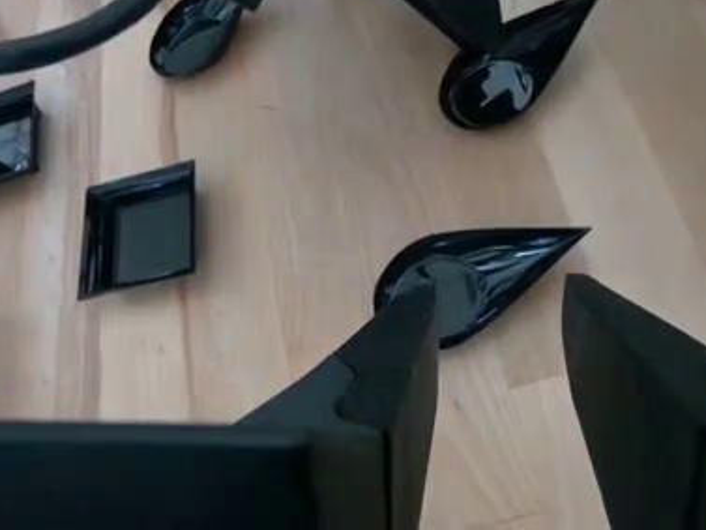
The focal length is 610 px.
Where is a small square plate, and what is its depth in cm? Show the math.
Location: (141, 208)
Opposite edges: (83, 243), (196, 216)
Size in pixels = √((196 - 83)² + (243 - 216)²) = 116 px
Physical size ≈ 5.9 cm
Depth = focal length · physical size / size in pixels = 610 · 5.9 / 116 = 31.0 cm
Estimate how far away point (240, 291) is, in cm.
28.8
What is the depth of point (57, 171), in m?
0.340
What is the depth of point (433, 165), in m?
0.296
